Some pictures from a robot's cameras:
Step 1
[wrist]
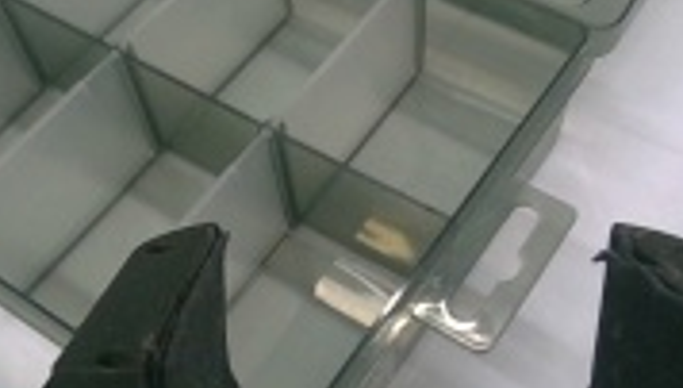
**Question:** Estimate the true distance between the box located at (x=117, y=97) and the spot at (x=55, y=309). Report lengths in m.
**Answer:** 0.057m

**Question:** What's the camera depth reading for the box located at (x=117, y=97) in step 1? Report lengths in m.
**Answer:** 0.218m

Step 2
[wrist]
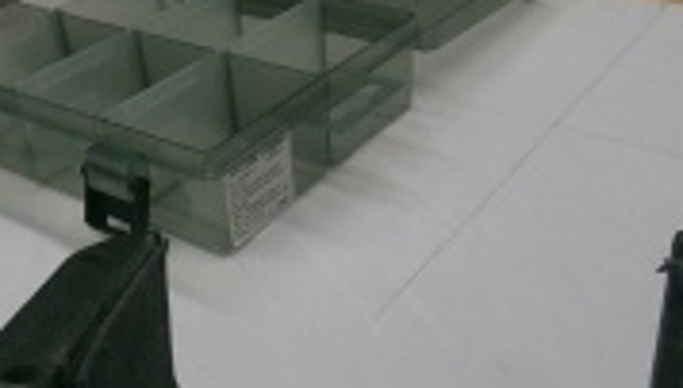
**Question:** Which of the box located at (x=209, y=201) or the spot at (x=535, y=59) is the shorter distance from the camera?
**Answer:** The box located at (x=209, y=201)

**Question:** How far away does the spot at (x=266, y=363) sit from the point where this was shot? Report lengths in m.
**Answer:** 0.237m

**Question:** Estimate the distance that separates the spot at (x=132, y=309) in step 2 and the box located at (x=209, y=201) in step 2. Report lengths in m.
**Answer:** 0.186m

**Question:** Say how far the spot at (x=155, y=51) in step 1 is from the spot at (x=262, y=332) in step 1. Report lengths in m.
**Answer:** 0.079m

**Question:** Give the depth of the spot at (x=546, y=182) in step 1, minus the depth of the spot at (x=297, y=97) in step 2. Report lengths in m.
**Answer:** -0.058m

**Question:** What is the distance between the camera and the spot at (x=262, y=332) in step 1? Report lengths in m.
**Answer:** 0.209m

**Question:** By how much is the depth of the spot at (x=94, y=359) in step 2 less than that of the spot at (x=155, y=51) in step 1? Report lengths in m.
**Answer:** 0.150m

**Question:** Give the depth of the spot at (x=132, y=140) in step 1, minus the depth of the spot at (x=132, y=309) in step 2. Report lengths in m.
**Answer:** 0.144m

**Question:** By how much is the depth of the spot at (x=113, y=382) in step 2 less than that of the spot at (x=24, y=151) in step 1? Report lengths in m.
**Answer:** 0.119m

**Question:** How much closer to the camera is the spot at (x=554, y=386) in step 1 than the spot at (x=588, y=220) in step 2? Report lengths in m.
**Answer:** 0.093m

